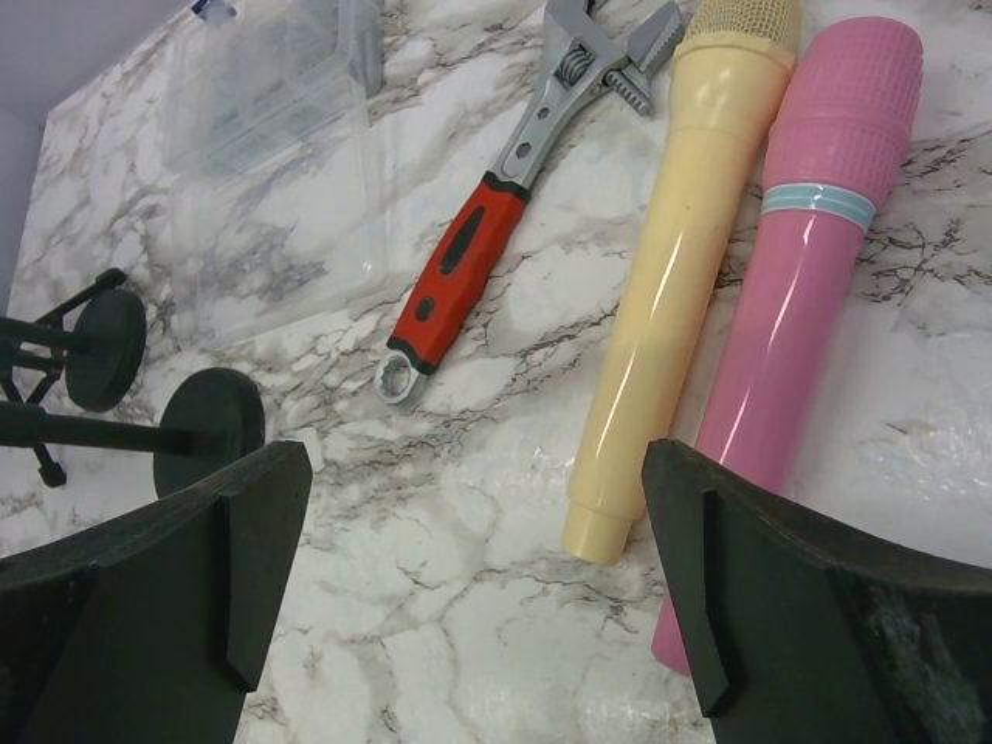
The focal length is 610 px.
(1) Could a small rightward step, from the camera's view, help line the gripper up with the pink microphone at pixel x=791, y=310?
Solution: yes
(2) A person stands in front of the camera, facing it. Which of their hands, right or left, is farther from the pink microphone at pixel x=791, y=310?
Solution: right
